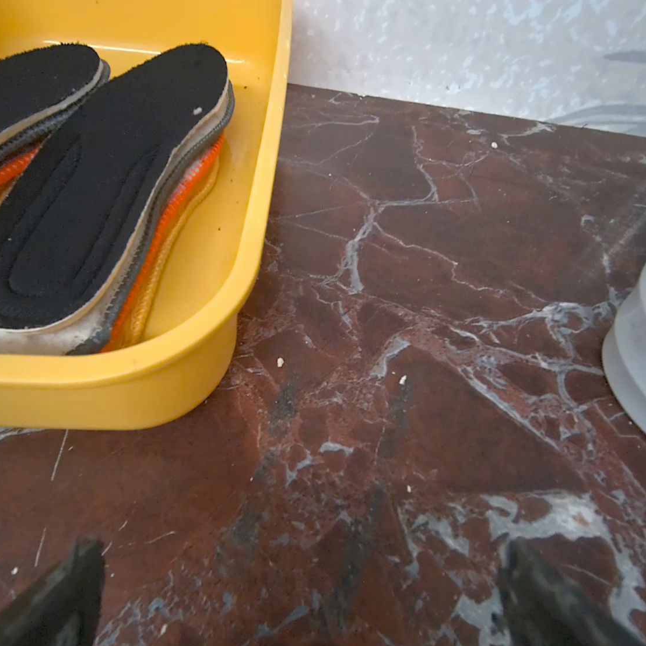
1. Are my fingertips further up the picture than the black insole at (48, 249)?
No
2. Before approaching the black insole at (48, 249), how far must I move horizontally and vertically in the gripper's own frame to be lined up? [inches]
Left: 4.4 inches, then up: 1.6 inches
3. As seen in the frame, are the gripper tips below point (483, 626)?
No
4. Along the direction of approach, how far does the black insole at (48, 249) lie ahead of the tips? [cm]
10.8 centimetres
